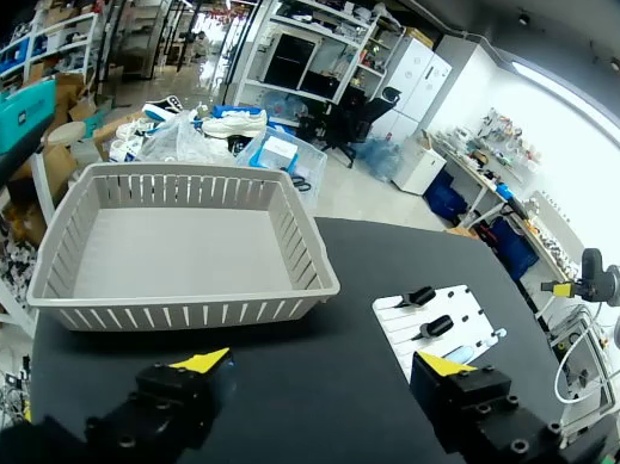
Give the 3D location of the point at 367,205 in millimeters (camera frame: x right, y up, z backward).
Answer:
(530, 251, -2303)

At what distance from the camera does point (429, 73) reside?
106.05 inches

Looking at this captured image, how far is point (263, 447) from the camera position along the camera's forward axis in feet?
0.569

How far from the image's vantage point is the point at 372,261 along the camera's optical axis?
44.8cm

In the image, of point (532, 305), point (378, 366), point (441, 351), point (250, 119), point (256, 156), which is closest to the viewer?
point (378, 366)

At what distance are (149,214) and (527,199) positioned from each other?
3.580m

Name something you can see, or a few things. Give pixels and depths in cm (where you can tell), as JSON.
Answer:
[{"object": "board", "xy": [434, 320]}, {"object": "basket", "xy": [183, 248], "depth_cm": 32.5}]

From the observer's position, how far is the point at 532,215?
215.7 cm

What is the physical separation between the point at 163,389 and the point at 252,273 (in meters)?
0.280

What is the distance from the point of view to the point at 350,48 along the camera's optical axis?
258.5 centimetres

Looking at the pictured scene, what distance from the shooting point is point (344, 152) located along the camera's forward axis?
2.995m

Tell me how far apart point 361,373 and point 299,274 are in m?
0.154

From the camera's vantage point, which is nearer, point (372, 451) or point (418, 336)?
point (372, 451)

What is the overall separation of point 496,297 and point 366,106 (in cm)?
244.0

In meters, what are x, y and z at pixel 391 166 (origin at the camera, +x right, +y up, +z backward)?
(0.937, 0.790, -2.790)

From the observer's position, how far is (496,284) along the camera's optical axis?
590 mm

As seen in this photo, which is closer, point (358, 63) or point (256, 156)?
point (256, 156)

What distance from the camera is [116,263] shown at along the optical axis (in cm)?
26.4
